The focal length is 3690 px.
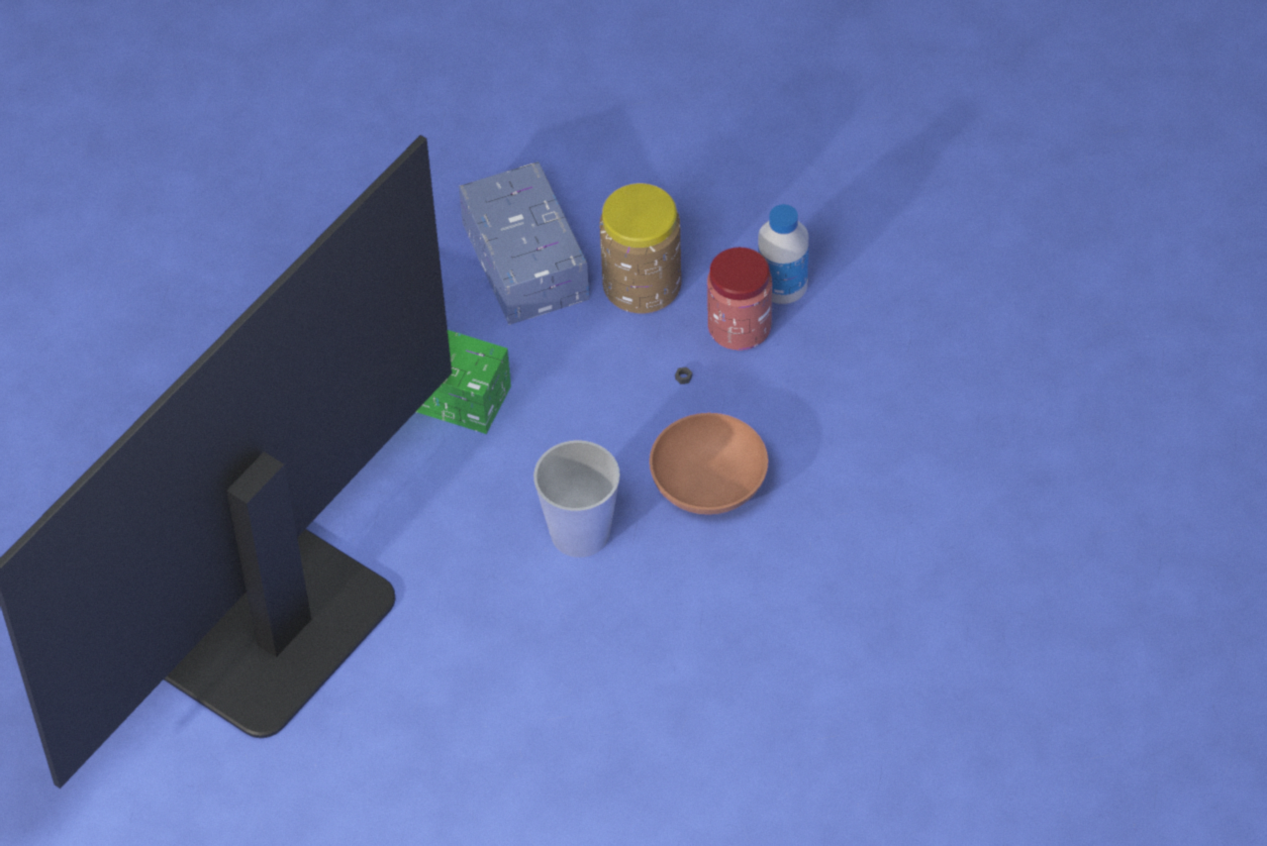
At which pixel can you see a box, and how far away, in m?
(524,243), 3.896 m

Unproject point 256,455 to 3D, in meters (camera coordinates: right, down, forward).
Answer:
(-0.355, 0.030, 3.477)

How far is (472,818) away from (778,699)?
32.6cm

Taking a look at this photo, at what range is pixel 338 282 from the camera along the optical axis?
3443mm

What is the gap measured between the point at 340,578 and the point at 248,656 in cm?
12.6

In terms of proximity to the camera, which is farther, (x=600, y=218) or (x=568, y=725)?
(x=600, y=218)

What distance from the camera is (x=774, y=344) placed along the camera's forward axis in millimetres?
3892

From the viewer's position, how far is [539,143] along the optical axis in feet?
13.325

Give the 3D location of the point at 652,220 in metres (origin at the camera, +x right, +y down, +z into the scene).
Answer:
(0.020, -0.210, 3.831)

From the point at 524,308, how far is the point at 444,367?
0.200 metres

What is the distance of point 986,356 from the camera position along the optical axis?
387.6 cm

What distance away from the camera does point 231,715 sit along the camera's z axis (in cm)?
362.9

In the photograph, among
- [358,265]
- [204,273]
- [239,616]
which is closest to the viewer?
[358,265]

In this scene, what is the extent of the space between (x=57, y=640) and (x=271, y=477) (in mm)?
268

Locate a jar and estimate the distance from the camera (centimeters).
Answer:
(640, 248), 383.0 centimeters

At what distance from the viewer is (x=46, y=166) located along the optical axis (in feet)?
13.316

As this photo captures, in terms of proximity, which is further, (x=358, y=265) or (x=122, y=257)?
(x=122, y=257)

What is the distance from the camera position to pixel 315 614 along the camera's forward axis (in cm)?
369.6

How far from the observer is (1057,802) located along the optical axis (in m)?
3.560
